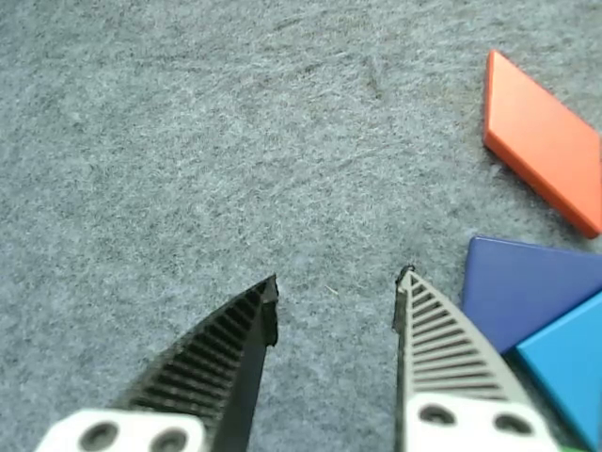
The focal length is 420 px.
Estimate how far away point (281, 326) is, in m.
0.154
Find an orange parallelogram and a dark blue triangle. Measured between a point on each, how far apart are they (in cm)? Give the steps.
Orange parallelogram: pixel (544, 141), depth ≈ 14.3 cm
Dark blue triangle: pixel (521, 286), depth ≈ 13.3 cm
Offset across the image ≈ 4.9 cm
Depth offset = 14.3 - 13.3 = 1.0 cm
Total distance = √(offset across the image² + depth offset²) = √(4.9² + 1.0²) = 5.0 cm
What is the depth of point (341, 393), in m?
0.144
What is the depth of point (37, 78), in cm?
21.1
